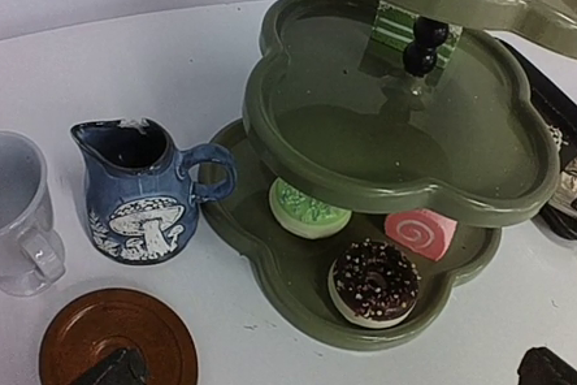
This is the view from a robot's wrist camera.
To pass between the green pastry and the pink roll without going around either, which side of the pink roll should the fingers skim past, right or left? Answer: Left
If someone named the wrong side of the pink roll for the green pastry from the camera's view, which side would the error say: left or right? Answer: Right
